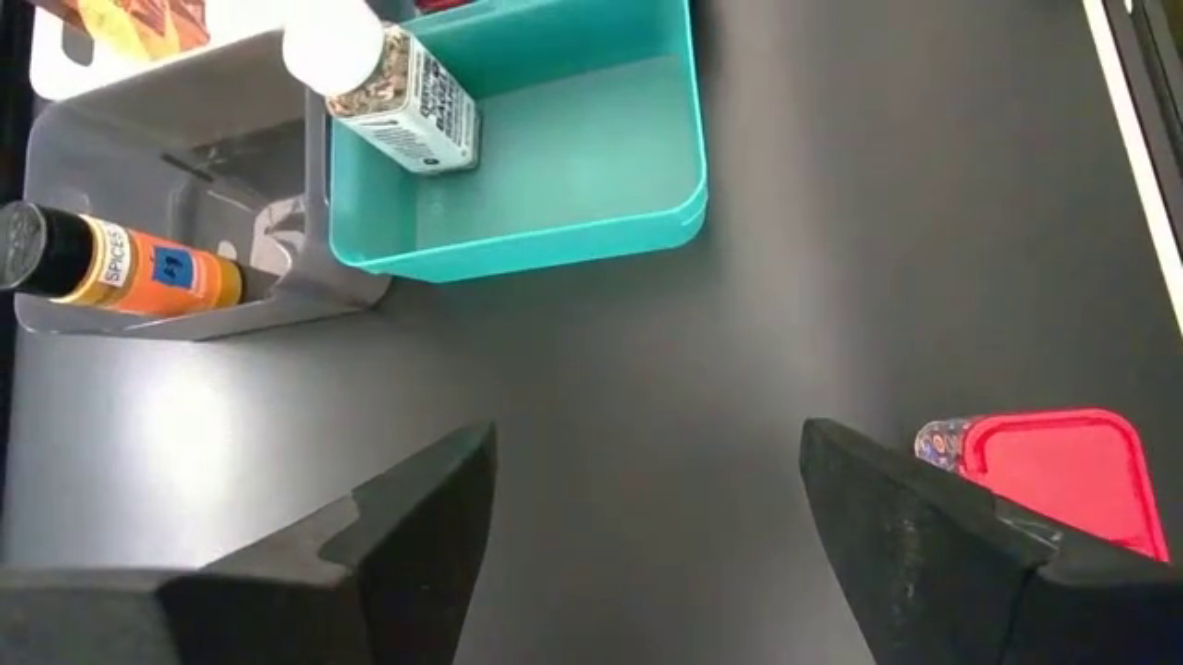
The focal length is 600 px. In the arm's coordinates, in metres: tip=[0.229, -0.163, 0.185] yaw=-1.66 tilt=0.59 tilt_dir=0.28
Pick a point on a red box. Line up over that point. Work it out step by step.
Red box: pixel (1054, 470)
Spot straight below the gripper: (711, 451)
Offset right in the image ~ 0.111 m
Offset up in the image ~ -0.008 m
Image right, in the arm's axes = (cos(yaw), sin(yaw)) = (cos(-1.66), sin(-1.66)) = (-0.089, -0.996)
Image up, in the arm's axes = (-sin(yaw), cos(yaw)) = (0.996, -0.089)
Move = offset right * image right + offset up * image up = 0.111 * (-0.089, -0.996) + (-0.008) * (0.996, -0.089) = (-0.018, -0.110) m
Goal = tip + move = (0.229, -0.163) + (-0.018, -0.110) = (0.211, -0.273) m
Distance to move = sqrt((-0.018)**2 + (-0.110)**2) = 0.111 m
Lined up to begin with (within 0.02 m)? 0.111 >= 0.02, so no
